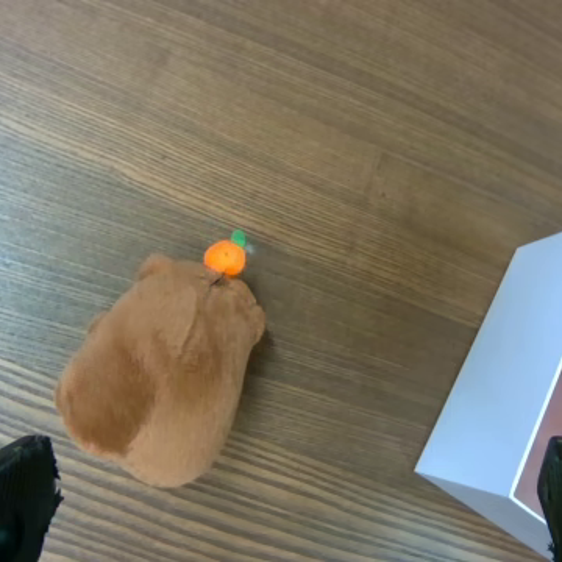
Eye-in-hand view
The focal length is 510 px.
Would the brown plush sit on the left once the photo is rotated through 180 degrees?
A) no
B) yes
A
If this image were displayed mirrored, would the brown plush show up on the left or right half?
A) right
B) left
A
